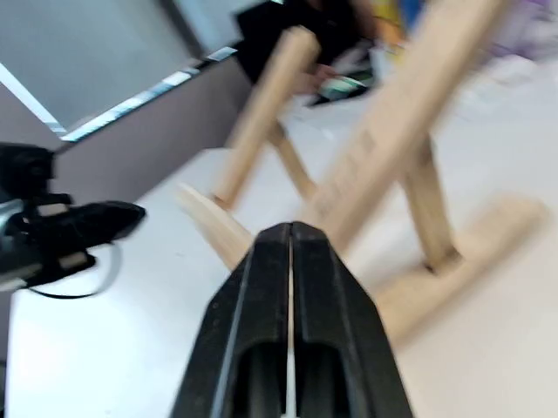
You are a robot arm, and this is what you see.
Operator: Roughly how far is pixel (x=499, y=105) from pixel (x=532, y=189) in the actual scene, in m?
Robot: 0.222 m
Operator: Roughly how far is pixel (x=493, y=286) from pixel (x=487, y=90) in the actual scene, in m?
Robot: 0.411 m
Operator: Roughly how far is pixel (x=520, y=354) from pixel (x=377, y=201) in the actual scene, in m?
Robot: 0.148 m
Operator: Range to pixel (x=553, y=44), in m?
Robot: 0.463 m
Operator: Compared with pixel (x=487, y=90), is pixel (x=532, y=189) farther from the camera?
Robot: No
Operator: How far into the scene is pixel (x=520, y=354), counting from the camera, in m?
Robot: 0.175 m
